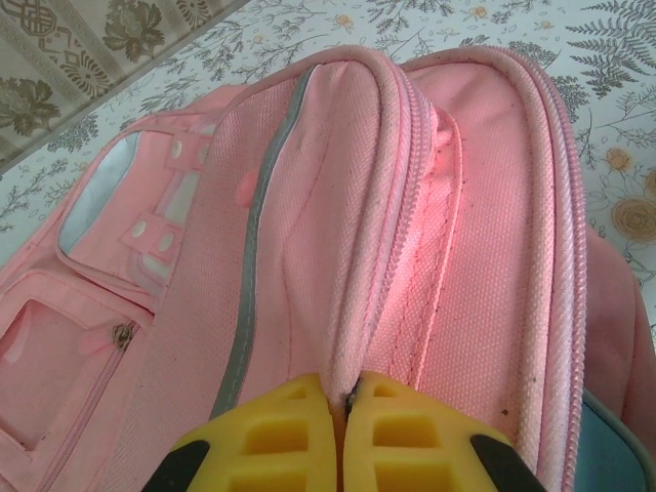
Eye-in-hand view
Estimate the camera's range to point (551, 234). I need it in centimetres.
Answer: 10.1 centimetres.
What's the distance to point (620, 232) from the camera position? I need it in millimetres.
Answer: 310 millimetres.
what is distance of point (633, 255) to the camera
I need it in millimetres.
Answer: 303 millimetres.
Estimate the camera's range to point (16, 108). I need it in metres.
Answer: 0.404 metres.
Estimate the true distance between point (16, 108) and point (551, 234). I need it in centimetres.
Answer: 50.3 centimetres.
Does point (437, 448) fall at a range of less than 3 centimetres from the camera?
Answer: No.
